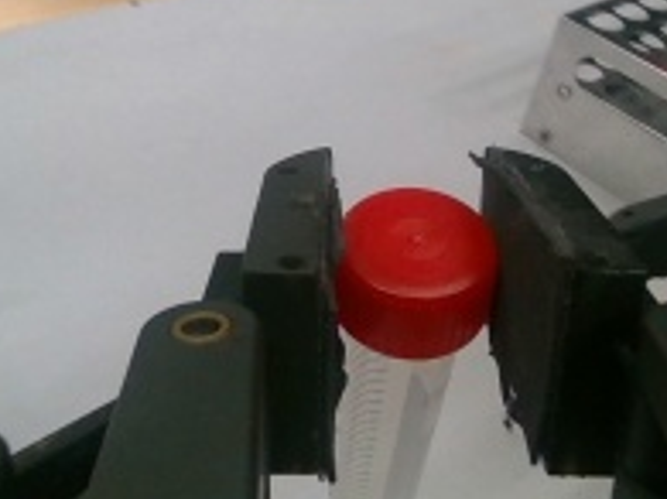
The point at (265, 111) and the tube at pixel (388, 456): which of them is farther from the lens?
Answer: point at (265, 111)
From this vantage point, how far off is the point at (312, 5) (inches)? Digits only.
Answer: 19.4
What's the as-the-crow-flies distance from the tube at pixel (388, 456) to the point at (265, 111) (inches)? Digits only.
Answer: 11.9
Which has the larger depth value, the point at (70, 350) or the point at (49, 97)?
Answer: point at (49, 97)
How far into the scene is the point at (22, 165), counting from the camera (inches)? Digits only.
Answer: 13.8
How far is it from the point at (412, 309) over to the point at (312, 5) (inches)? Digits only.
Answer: 17.1
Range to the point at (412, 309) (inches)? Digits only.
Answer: 3.7
